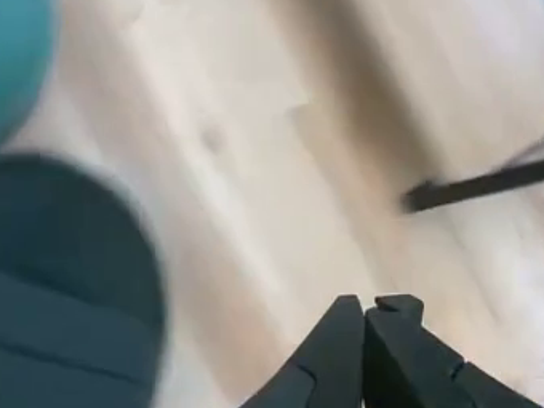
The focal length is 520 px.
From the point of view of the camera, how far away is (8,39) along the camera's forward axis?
20.8 centimetres

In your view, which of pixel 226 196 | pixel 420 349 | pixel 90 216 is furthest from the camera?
pixel 226 196

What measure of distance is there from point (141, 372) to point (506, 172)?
197 millimetres

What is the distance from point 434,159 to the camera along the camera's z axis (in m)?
0.295

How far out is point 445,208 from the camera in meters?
0.340

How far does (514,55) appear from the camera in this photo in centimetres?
34.6

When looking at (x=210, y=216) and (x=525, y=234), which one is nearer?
(x=210, y=216)

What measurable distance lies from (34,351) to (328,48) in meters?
0.242

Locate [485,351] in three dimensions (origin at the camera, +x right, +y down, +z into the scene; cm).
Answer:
(13.8, 9.5, 32.3)

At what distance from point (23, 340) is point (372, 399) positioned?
0.135m

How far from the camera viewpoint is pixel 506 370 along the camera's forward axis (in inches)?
12.84

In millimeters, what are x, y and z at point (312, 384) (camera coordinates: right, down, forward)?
(5, 23, 66)

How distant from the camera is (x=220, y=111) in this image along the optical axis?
28.4 centimetres

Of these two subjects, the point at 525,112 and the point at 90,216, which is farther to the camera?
the point at 525,112

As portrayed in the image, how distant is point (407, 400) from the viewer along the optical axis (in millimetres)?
68

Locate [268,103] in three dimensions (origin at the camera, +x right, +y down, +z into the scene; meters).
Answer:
(-0.002, -0.057, 0.299)

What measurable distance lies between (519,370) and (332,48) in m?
0.245

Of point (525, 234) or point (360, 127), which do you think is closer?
point (360, 127)

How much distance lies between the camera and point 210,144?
27.6 cm

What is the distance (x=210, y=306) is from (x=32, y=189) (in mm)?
96

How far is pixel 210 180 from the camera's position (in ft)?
0.886

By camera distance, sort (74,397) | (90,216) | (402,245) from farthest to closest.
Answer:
(402,245)
(90,216)
(74,397)

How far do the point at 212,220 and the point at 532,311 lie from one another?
0.241m
